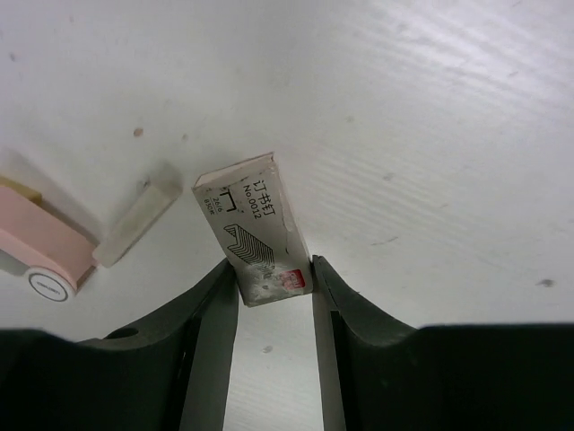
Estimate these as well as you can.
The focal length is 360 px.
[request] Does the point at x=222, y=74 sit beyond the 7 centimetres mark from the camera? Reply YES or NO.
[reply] YES.
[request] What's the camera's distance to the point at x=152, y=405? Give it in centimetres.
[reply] 5.9 centimetres.
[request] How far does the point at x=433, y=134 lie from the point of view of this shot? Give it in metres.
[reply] 0.169 metres.
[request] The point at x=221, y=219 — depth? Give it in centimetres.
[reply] 13.0 centimetres.
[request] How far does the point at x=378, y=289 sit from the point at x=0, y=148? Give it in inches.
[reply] 8.6 inches.
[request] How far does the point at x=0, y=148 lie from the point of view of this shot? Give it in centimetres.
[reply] 18.6 centimetres.
